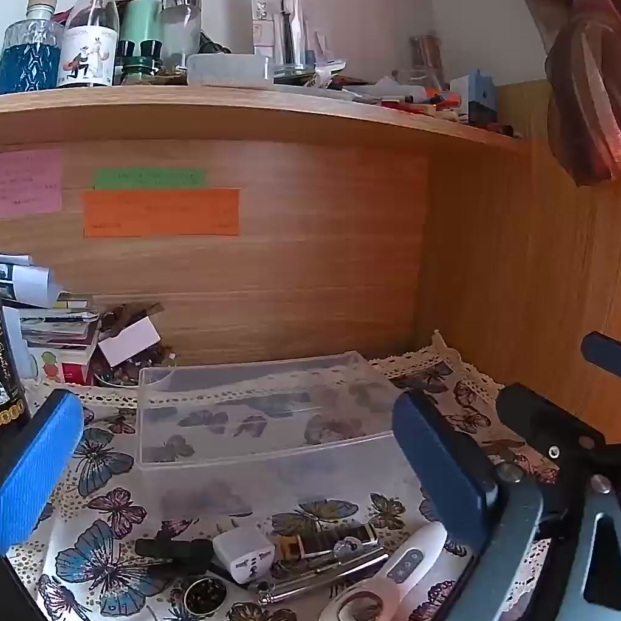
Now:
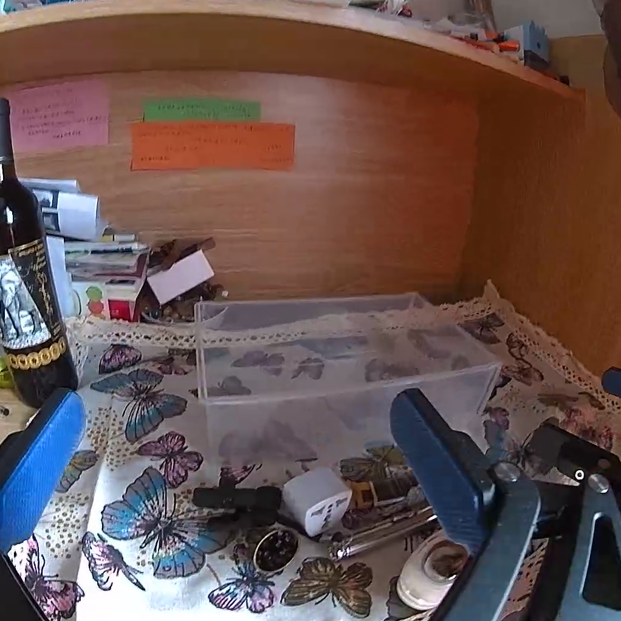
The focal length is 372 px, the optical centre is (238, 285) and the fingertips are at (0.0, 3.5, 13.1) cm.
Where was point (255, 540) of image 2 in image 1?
[187, 586]
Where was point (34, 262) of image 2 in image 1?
out of view
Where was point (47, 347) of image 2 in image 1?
[7, 409]
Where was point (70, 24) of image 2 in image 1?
[15, 113]
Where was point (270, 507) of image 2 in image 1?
[204, 557]
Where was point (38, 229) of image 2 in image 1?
out of view
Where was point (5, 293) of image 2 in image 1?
out of view
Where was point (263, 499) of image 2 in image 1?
[197, 550]
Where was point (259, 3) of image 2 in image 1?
[187, 91]
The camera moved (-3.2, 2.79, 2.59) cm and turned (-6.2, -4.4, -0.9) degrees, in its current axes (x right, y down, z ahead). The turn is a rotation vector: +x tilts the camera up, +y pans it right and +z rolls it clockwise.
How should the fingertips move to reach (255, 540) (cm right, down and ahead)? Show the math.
Same point in image 1: (187, 586)
Lens distortion: too large to triangulate
Depth by eye ~ 19.8 cm
Right of the camera ~ 1.1 cm
Down from the camera ~ 16.3 cm
Offset = (right, down, depth) - fingertips = (1.1, 16.3, 19.8) - (0.0, 3.5, 13.1) = (1.1, 12.8, 6.7) cm
Between the fingers? no
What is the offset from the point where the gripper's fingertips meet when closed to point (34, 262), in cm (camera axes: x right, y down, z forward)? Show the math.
Same point in image 1: out of view, so can't triangulate
Depth by eye ~ 28.1 cm
Right of the camera ~ -17.3 cm
Down from the camera ~ -1.9 cm
Offset = (right, down, depth) - fingertips = (-17.3, -1.9, 28.1) - (0.0, 3.5, 13.1) = (-17.3, -5.4, 15.0) cm
Between the fingers? no
